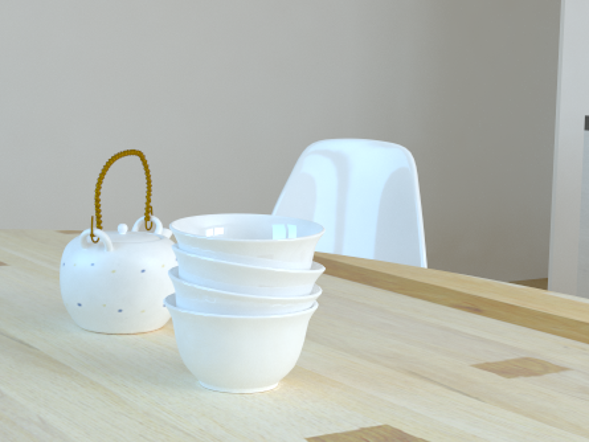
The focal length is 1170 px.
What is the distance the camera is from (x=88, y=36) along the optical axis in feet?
15.4

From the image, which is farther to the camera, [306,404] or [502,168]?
[502,168]

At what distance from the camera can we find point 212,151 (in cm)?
509

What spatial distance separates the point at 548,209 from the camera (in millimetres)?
6298

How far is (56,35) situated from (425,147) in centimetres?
200

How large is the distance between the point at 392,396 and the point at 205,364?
182 mm

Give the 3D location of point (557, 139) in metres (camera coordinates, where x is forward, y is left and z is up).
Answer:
(4.35, -0.97, 0.30)

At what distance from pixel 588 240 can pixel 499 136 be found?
9.62 ft

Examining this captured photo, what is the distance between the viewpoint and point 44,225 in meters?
4.69

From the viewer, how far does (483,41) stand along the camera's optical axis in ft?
19.4

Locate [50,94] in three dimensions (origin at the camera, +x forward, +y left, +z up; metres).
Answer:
(4.64, 0.98, 0.51)

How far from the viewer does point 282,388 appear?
1.15 m

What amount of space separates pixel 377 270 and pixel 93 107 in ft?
10.1

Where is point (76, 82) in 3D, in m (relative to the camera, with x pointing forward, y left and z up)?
(4.69, 0.88, 0.56)

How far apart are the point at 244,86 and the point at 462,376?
13.2ft

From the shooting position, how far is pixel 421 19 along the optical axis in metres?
5.66

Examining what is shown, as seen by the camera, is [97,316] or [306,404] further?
[97,316]

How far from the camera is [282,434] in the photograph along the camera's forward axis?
100cm

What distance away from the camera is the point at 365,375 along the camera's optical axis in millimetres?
1212

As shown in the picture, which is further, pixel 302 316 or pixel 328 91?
pixel 328 91

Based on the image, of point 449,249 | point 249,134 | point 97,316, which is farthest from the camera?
point 449,249

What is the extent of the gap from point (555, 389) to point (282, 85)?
164 inches

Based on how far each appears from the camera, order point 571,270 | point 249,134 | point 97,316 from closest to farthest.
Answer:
point 97,316 → point 571,270 → point 249,134
